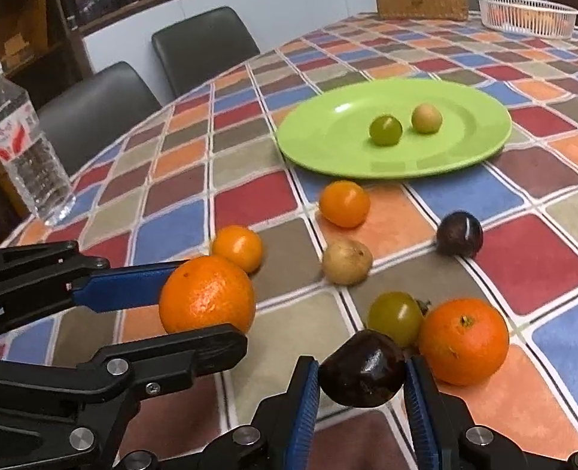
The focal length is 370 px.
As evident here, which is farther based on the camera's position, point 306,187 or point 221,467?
point 306,187

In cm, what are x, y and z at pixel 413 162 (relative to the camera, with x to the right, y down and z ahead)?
(9.4, -5.7, 27.1)

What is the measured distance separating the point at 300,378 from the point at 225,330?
33 millimetres

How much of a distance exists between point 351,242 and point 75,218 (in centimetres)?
35.7

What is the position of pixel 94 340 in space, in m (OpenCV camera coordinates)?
(-0.144, 0.070, 0.233)

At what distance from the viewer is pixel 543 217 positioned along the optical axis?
0.21 metres

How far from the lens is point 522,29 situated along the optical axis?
63.6 centimetres

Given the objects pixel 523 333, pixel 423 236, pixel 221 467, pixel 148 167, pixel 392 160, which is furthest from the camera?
pixel 148 167

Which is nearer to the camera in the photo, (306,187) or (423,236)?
(423,236)

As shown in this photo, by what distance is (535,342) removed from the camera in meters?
0.15

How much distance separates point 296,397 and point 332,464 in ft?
0.23

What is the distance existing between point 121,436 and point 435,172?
23.8 cm

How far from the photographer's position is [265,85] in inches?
22.31

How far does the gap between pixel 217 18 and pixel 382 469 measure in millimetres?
1379

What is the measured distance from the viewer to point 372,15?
1.01 m

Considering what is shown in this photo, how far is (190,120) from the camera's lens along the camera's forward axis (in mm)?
529

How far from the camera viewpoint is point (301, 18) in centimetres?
157.5

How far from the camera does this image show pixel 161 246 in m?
0.29

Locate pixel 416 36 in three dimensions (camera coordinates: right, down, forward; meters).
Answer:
(0.248, -0.428, 0.670)

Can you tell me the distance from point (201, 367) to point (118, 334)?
0.467ft

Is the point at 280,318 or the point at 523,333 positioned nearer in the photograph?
the point at 523,333

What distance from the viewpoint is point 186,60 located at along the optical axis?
1085 mm

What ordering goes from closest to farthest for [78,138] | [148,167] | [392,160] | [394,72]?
[392,160] < [148,167] < [394,72] < [78,138]
